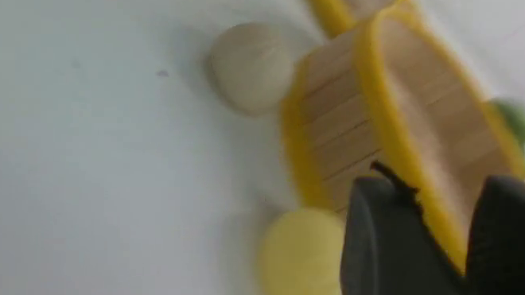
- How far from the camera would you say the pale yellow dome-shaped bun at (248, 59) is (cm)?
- 38.6 cm.
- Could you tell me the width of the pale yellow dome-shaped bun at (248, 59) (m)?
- 0.043 m.
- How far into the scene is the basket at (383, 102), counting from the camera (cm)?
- 39.2 cm.
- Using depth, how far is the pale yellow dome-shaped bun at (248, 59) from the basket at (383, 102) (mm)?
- 78 mm.
